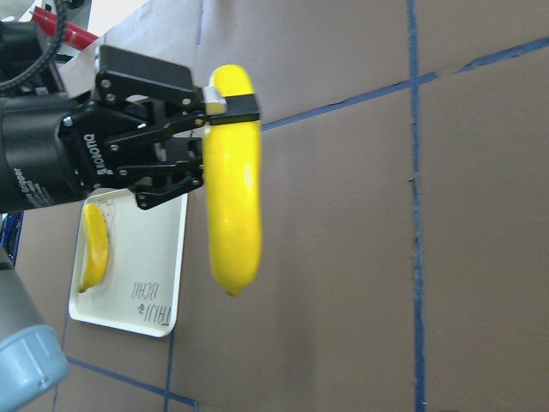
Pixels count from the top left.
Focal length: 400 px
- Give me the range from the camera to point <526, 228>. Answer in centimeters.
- 34.5 centimeters
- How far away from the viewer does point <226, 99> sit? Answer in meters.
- 0.252 meters
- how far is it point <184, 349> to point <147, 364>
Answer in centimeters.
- 10.0 centimeters
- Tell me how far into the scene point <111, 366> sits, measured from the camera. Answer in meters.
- 0.734 meters
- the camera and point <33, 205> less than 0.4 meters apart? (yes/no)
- yes
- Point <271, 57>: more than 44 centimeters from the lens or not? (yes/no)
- yes
